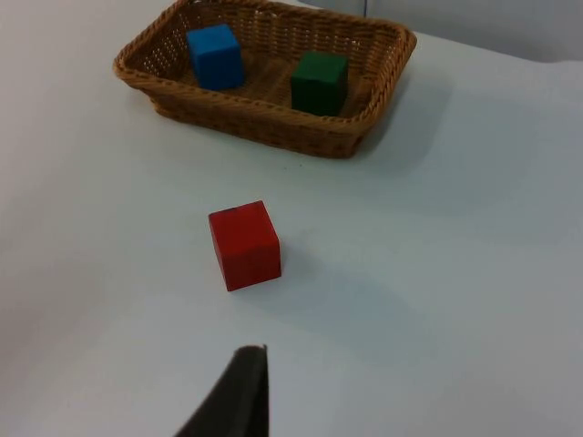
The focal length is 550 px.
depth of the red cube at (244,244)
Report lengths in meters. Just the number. 0.440
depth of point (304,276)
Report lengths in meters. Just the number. 0.480
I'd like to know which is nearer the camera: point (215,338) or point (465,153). point (215,338)
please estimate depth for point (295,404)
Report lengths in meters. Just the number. 0.404
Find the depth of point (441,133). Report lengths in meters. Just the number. 0.601
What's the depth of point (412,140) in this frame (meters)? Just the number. 0.595
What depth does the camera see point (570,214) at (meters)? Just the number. 0.520
